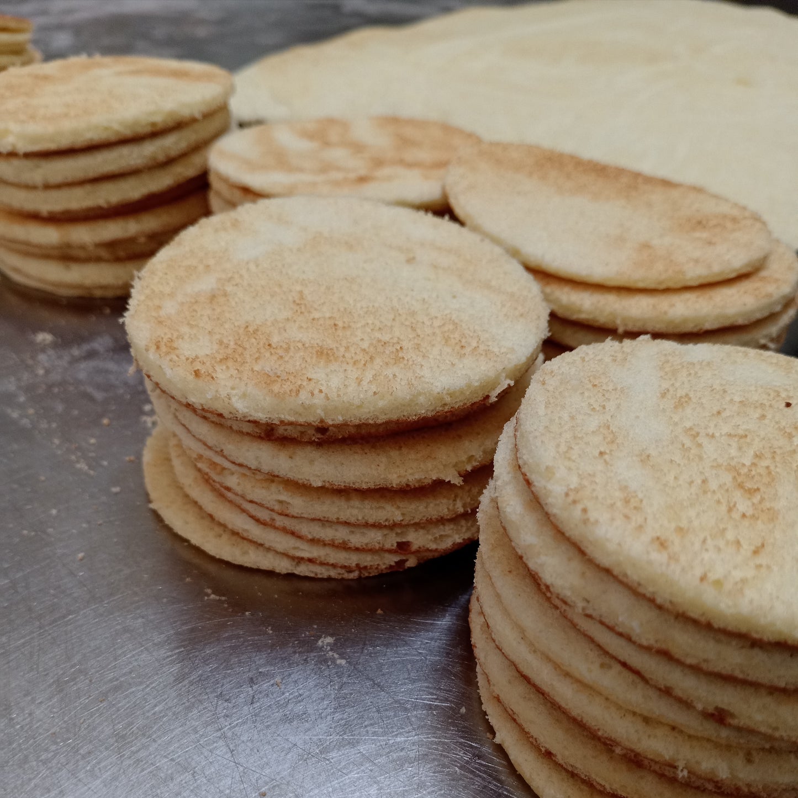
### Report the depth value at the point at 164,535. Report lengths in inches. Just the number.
10.0

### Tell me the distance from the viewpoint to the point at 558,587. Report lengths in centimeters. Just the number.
18.2

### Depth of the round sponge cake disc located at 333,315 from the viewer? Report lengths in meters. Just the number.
0.230

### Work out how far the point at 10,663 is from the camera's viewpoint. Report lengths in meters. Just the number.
0.225

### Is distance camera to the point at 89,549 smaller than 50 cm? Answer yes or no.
yes

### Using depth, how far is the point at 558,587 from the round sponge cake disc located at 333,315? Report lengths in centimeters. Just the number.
8.0

